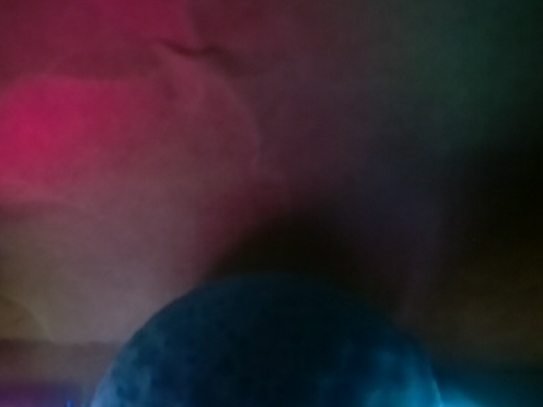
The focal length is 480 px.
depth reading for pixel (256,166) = 10.2cm
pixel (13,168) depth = 9.6cm
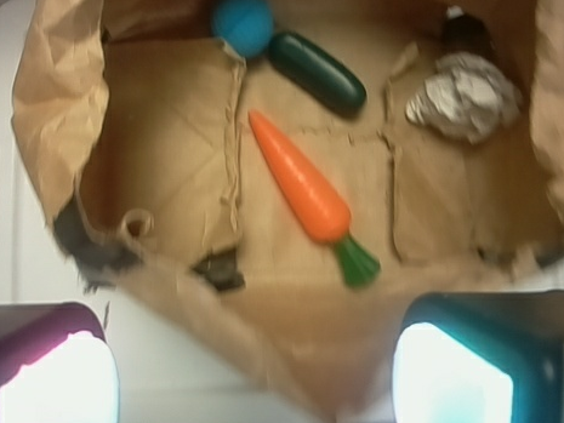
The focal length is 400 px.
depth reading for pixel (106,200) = 24.8cm
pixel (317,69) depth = 25.6cm
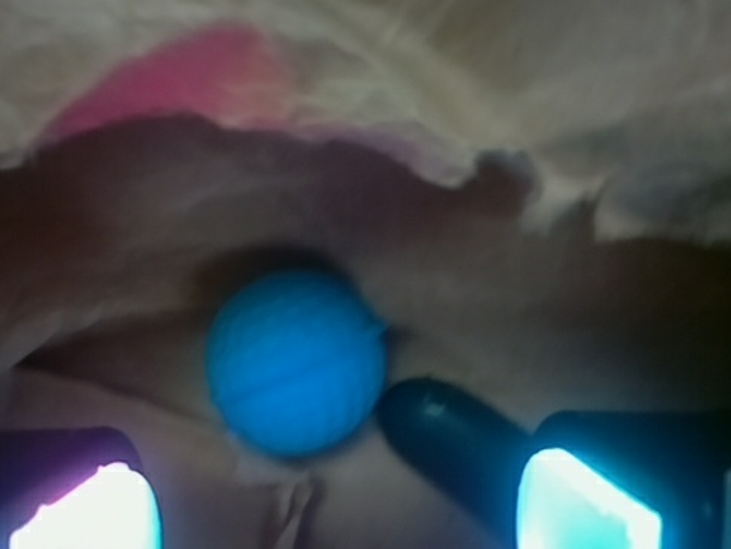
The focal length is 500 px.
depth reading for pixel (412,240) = 14.6cm
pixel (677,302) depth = 14.3cm
